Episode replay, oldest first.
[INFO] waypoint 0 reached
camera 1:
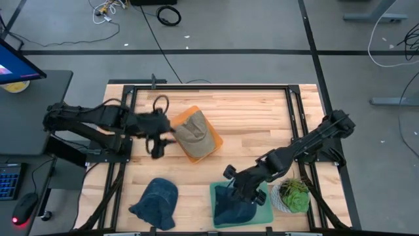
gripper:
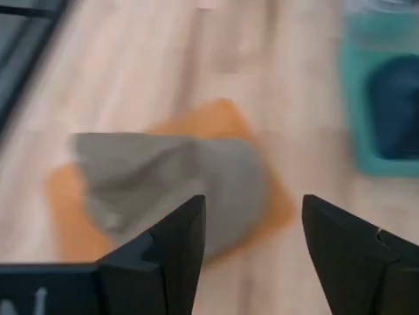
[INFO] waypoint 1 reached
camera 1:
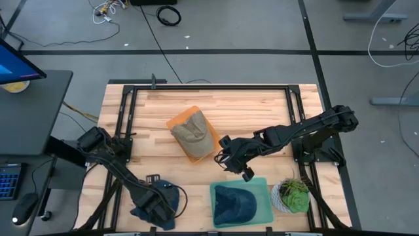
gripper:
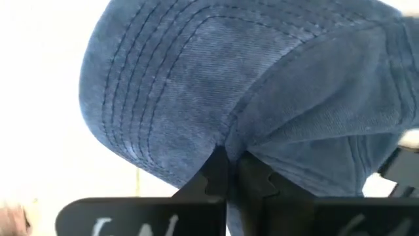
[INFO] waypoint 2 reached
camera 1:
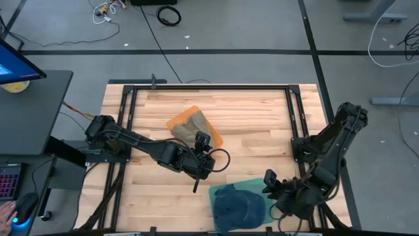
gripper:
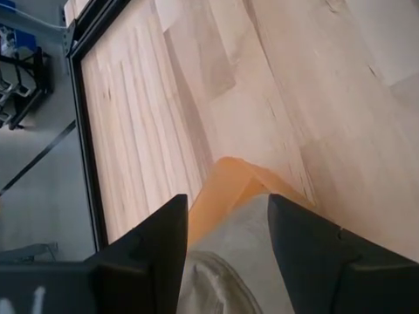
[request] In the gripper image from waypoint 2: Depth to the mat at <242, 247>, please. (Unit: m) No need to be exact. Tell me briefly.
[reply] About 0.24 m.
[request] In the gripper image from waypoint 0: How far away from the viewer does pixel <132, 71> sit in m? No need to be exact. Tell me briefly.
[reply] About 0.50 m.
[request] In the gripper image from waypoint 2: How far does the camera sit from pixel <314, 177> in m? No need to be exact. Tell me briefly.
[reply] 0.29 m or so.
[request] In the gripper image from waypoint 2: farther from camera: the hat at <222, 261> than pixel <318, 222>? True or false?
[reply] True.
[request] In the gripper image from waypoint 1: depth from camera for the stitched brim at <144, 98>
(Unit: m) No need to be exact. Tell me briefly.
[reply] Looks like 0.11 m.
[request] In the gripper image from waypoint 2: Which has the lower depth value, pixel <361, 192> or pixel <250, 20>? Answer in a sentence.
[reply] The nearer one is pixel <361, 192>.
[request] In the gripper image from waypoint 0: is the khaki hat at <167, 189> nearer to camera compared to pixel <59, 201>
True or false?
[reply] True.
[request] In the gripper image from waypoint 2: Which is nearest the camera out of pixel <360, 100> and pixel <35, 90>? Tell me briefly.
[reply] Closer: pixel <360, 100>
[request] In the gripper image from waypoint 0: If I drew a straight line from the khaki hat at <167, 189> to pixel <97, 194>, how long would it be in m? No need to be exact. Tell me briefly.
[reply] approx 0.07 m
